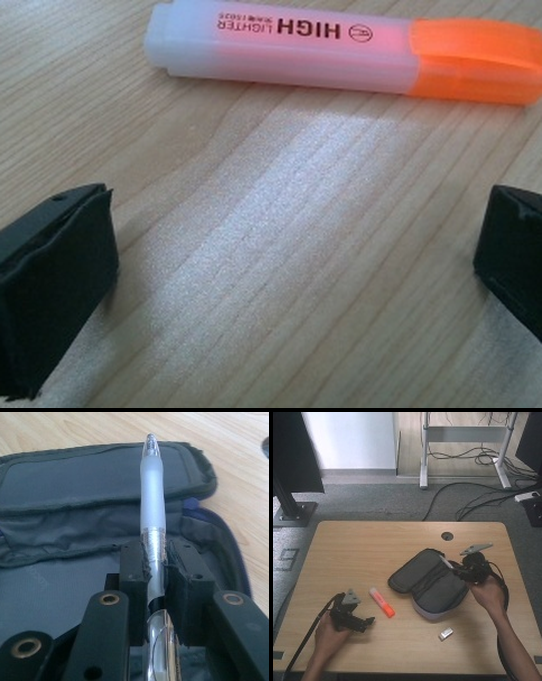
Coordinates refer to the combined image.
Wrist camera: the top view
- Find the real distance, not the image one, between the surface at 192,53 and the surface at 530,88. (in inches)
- Best guess: 3.9 in.
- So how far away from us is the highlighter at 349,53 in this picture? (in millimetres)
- Roughly 105 mm.
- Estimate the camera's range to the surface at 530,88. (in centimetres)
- Roughly 10.7 cm from the viewpoint.
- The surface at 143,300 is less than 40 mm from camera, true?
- No.
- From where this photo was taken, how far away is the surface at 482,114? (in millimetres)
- The depth is 114 mm.
